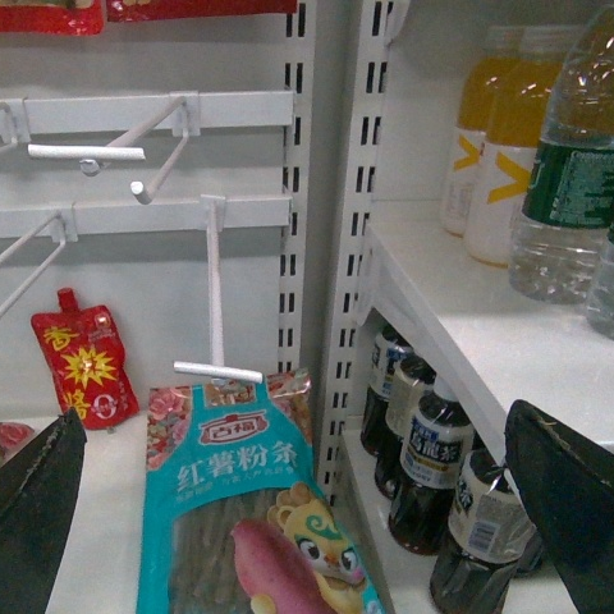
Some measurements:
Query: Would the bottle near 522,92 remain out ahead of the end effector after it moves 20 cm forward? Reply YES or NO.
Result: YES
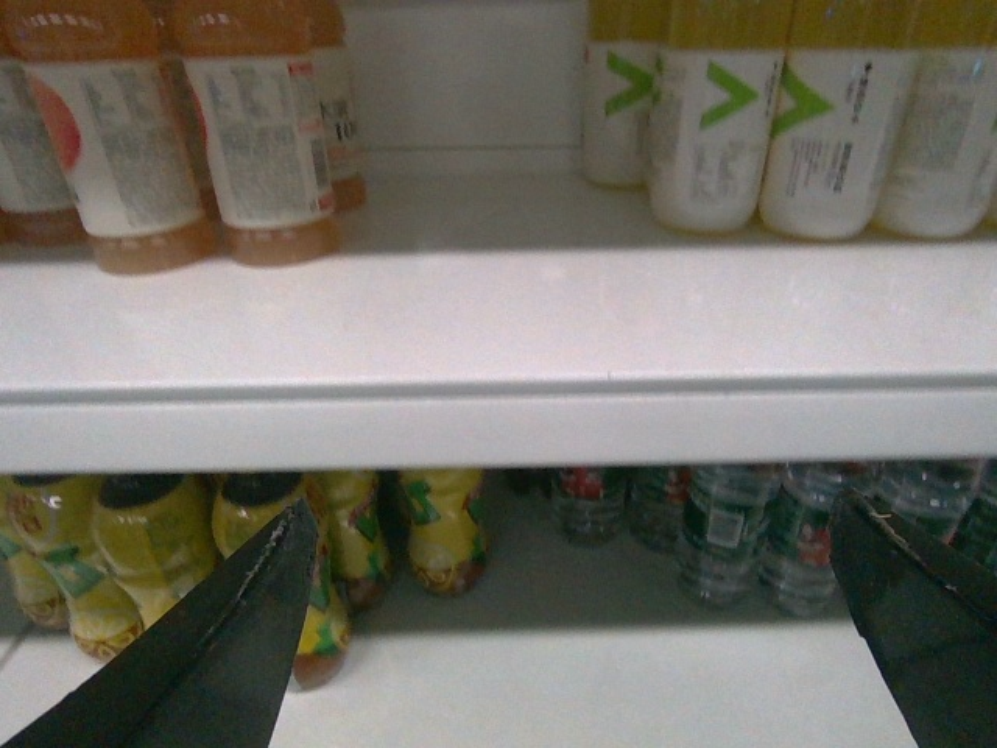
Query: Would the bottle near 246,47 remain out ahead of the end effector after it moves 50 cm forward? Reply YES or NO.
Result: NO
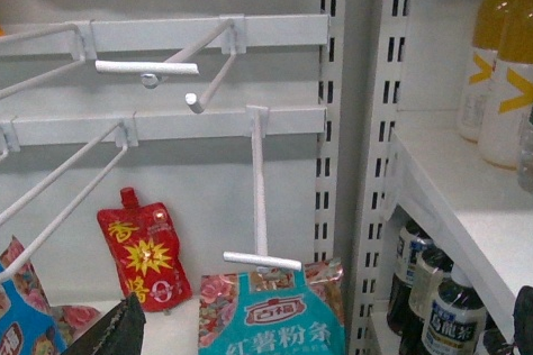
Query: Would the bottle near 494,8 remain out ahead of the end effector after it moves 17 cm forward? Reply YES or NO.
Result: YES
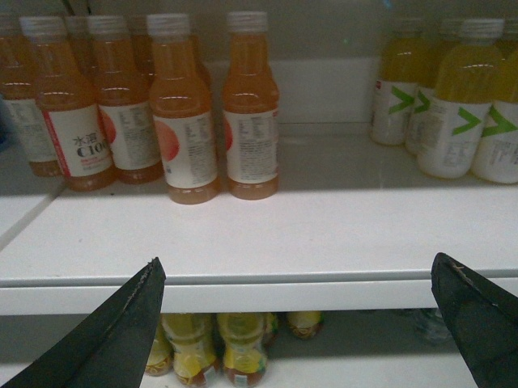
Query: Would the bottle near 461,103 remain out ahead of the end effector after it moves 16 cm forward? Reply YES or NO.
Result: YES
